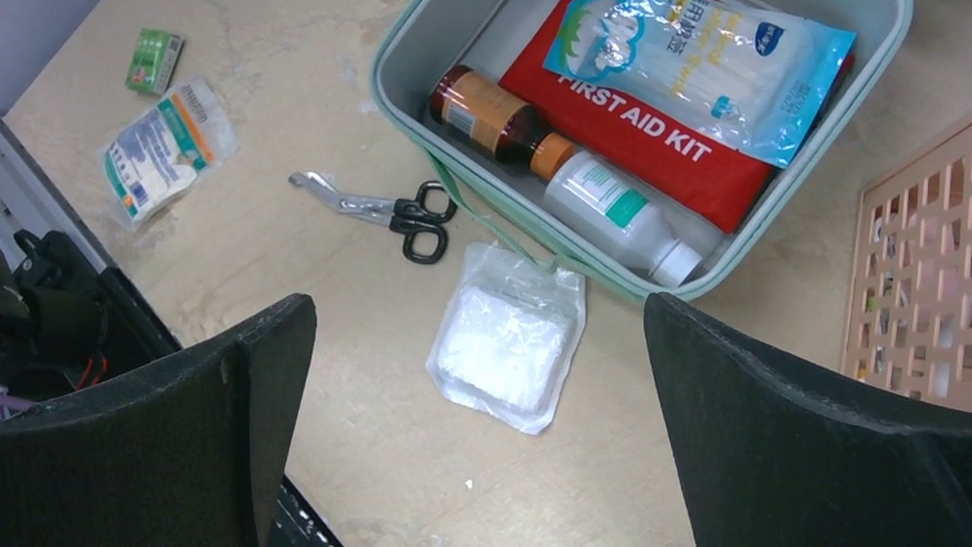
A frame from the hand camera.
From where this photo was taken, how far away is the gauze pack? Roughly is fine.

The gauze pack sits about 378 millimeters away.

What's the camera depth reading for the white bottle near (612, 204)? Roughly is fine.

Estimated at 338 millimeters.

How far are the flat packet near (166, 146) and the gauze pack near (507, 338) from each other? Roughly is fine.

Around 347 millimeters, point to point.

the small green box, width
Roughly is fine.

I'd estimate 39 millimeters.

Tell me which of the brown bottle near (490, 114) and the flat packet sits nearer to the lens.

The brown bottle is nearer the lens.

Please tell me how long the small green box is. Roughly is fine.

Roughly 61 millimeters at its longest.

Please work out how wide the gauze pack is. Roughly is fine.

About 92 millimeters.

